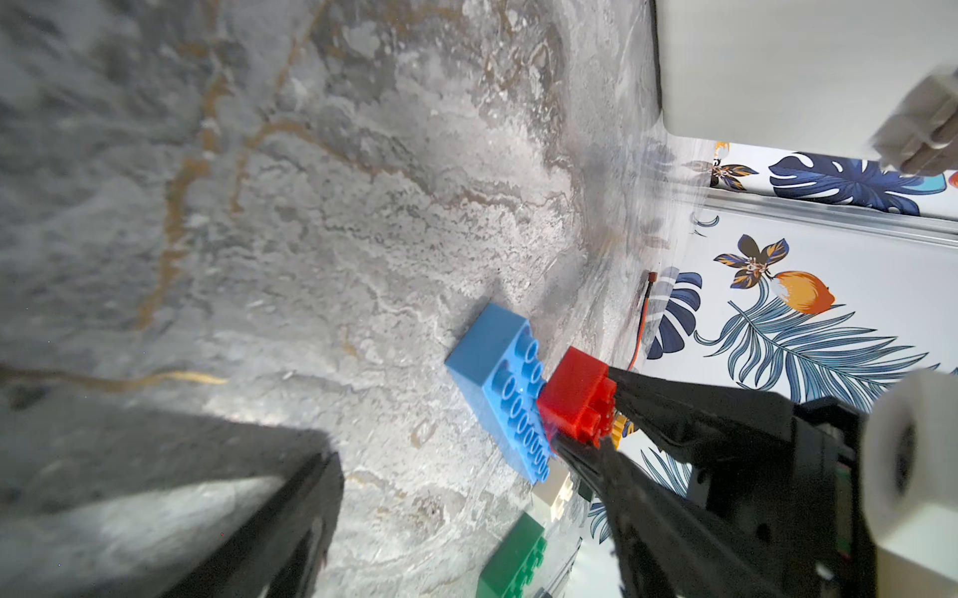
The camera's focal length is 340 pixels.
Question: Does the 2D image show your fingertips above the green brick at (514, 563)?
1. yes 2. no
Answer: 1

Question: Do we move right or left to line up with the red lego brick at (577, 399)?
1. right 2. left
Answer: 1

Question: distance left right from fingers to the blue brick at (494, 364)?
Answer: 0.008 m right

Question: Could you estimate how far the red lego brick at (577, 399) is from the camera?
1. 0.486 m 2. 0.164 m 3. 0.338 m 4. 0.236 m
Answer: 2

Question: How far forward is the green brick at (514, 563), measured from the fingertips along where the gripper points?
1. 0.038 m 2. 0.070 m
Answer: 2

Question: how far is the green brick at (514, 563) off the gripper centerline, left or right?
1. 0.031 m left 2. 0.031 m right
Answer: 2

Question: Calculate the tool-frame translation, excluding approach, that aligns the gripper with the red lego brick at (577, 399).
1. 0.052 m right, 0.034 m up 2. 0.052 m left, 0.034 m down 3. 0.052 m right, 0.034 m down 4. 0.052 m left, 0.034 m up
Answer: 3

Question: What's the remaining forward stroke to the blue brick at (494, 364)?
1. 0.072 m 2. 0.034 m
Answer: 2

